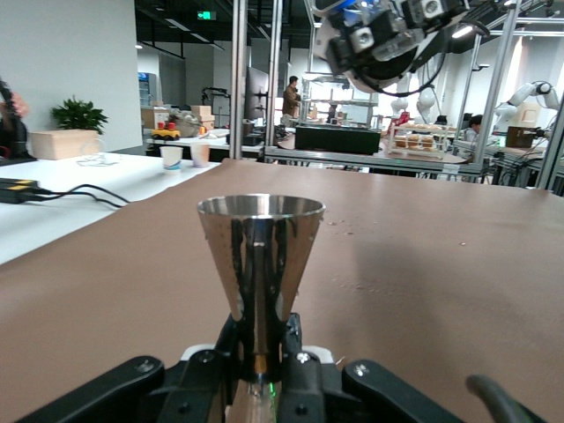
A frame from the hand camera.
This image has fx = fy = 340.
**Which lies at the greater depth: the spot at (427,172) or the spot at (240,19)? Use a full sentence.**
Of the two, the spot at (427,172) and the spot at (240,19), the farther is the spot at (427,172).

**Which lies at the greater depth: the spot at (431,382) or the spot at (93,133)? Use a full sentence.**
Of the two, the spot at (431,382) and the spot at (93,133), the farther is the spot at (93,133).

**Which lies at the greater depth: the spot at (280,263) or the spot at (144,167)? Use a full sentence.**
Of the two, the spot at (280,263) and the spot at (144,167), the farther is the spot at (144,167).

**Tell me how far into the scene the spot at (349,357) sits, measured from the camera. [m] Use a full sentence.**
The camera is separated from the spot at (349,357) by 0.323 m.

